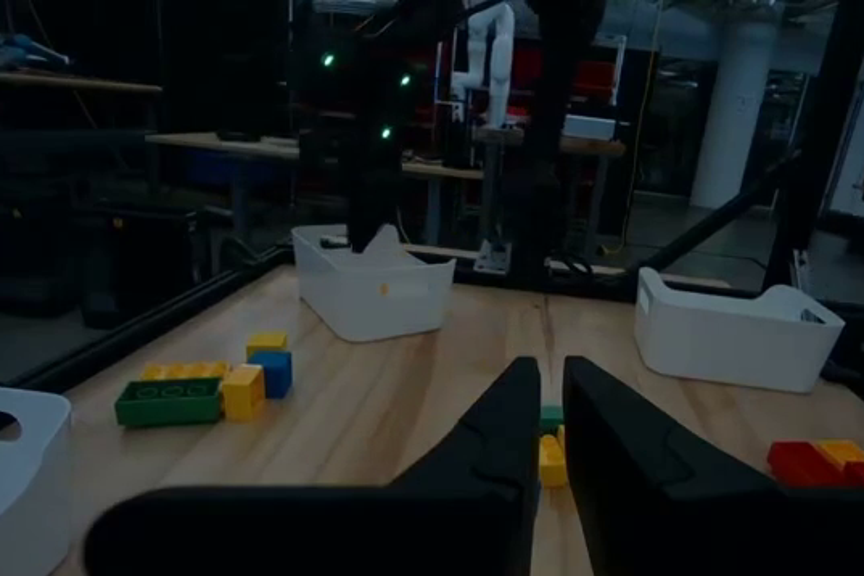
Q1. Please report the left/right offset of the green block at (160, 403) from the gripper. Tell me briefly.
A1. Close to 26.2cm to the left.

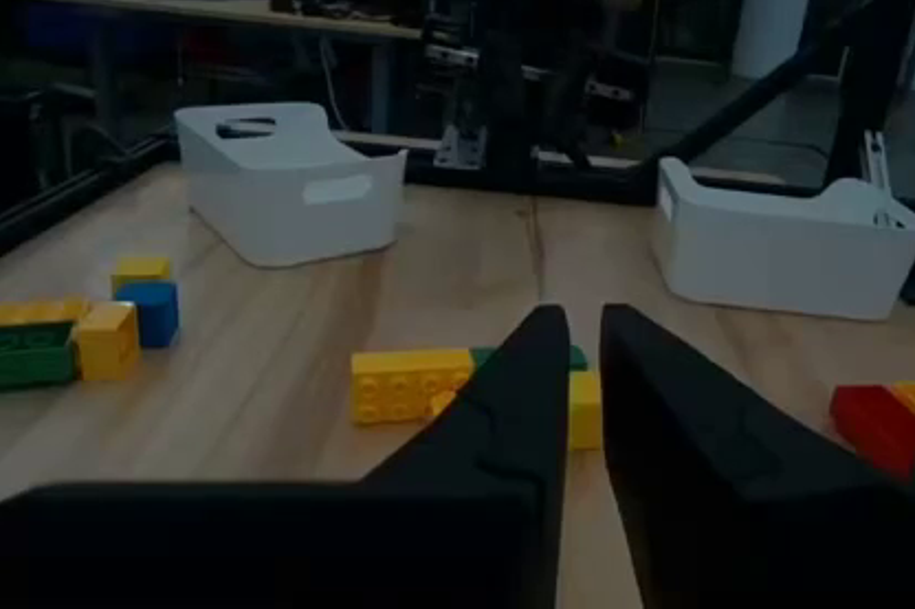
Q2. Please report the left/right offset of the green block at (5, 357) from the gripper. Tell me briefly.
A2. Close to 27.7cm to the left.

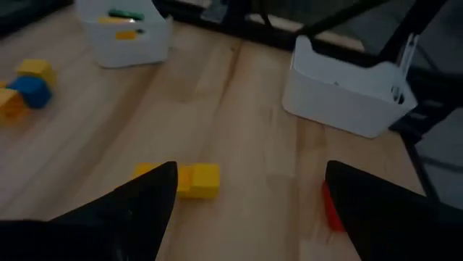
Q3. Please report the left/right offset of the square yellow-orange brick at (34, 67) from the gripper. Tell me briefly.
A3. Close to 28.7cm to the left.

